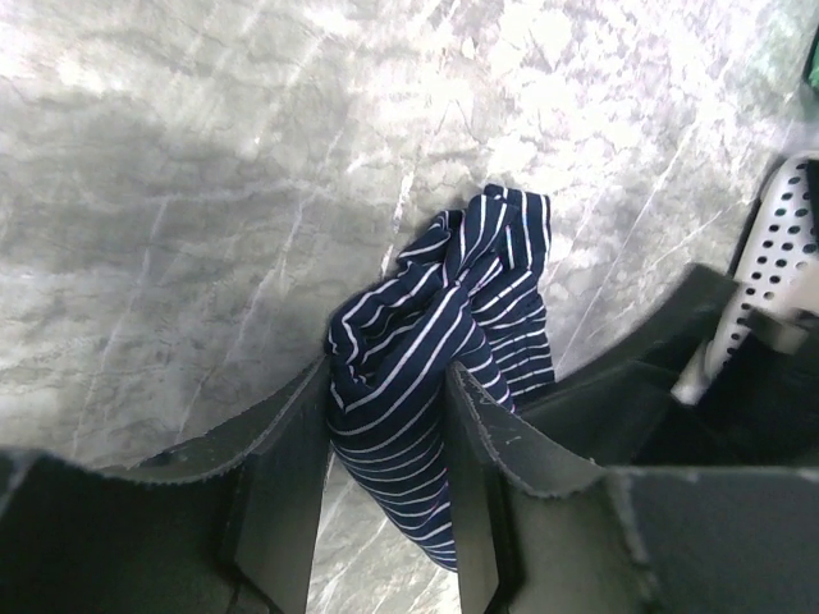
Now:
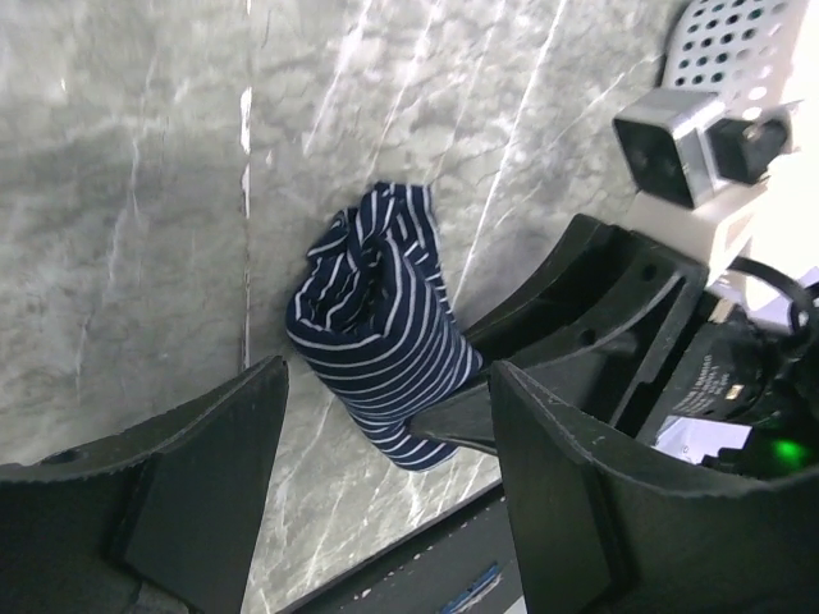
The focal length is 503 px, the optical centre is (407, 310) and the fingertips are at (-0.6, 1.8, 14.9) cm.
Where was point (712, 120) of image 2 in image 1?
out of view
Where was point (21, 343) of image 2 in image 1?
[138, 391]
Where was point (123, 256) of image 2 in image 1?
[257, 316]
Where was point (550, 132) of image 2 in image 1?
[651, 256]
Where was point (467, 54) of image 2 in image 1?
[600, 171]
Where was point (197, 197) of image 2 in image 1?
[340, 268]
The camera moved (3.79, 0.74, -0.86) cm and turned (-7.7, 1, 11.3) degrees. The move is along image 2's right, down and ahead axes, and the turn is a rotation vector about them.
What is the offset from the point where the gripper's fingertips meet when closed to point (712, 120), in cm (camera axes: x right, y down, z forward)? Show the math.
Same point in image 1: out of view, so can't triangulate
Depth ≈ 18.3 cm
Right of the camera = (x - centre x) · depth / focal length = (712 - 407) · 18.3 / 503 = 11.1 cm
Down from the camera = (y - centre y) · depth / focal length = (120 - 310) · 18.3 / 503 = -6.9 cm
Offset = (right, down, depth) - fingertips = (11.1, -6.9, 18.3) - (-0.6, 1.8, 14.9) = (11.7, -8.7, 3.4) cm
Between the fingers? no
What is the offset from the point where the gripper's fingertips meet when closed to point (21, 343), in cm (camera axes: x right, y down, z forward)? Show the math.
Same point in image 1: (138, 391)
Lens distortion: small
Corrected for the turn = (138, 391) rotated by (7.7, -1, -11.3) degrees = (146, 375)
Parallax in x = 146 - 21 = 125 px
Pixels from centre = 146 - 407 = -261 px
Depth = (focal length · move right - pixels from centre · move ahead) / parallax = (503 · 3.79 - (-261) · (-0.86)) / 125 = (1906.37 - 224.46) / 125 = 1681.91 / 125 = 13.5 cm
Right of the camera = (x - centre x) · depth / focal length = (21 - 407) · 13.5 / 503 = -10.4 cm
Down from the camera = (y - centre y) · depth / focal length = (343 - 310) · 13.5 / 503 = 0.9 cm
Offset = (right, down, depth) - fingertips = (-10.4, 0.9, 13.5) - (-0.6, 1.8, 14.9) = (-9.8, -0.9, -1.4) cm
Between the fingers? no
